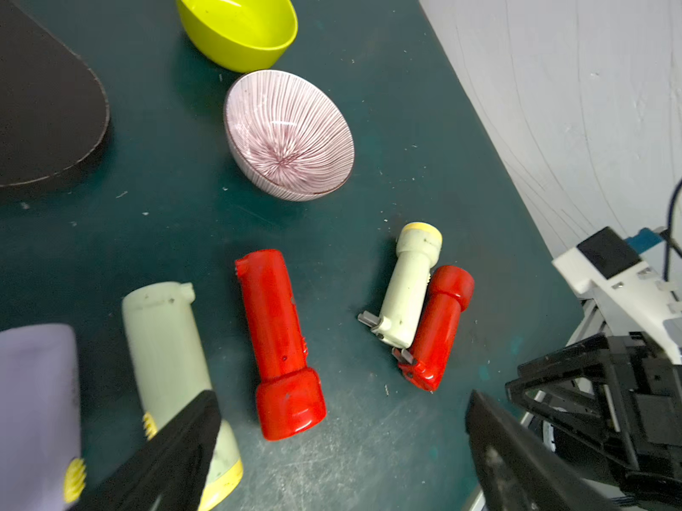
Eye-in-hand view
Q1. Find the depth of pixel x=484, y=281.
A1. 0.392 metres from the camera.

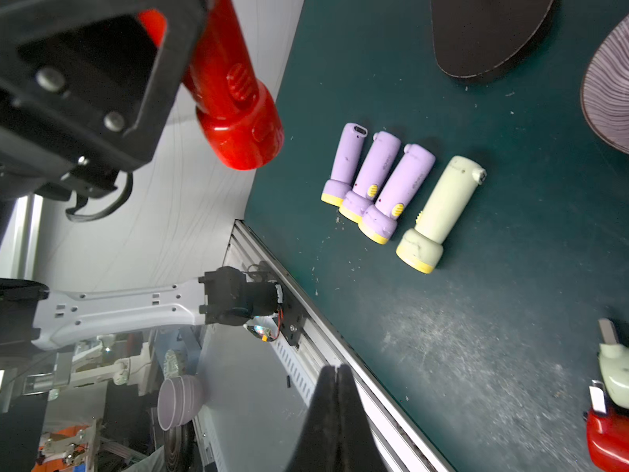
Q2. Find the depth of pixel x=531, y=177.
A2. 0.242 metres from the camera.

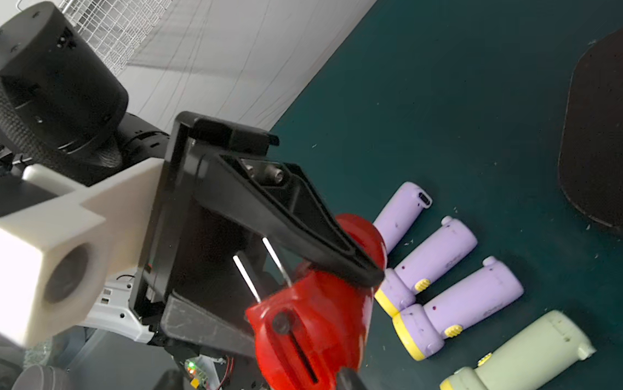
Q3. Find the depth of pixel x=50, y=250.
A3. 0.089 metres from the camera.

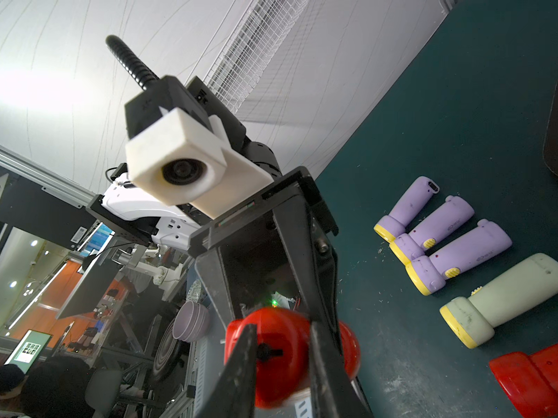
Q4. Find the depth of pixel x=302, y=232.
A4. 0.134 metres from the camera.

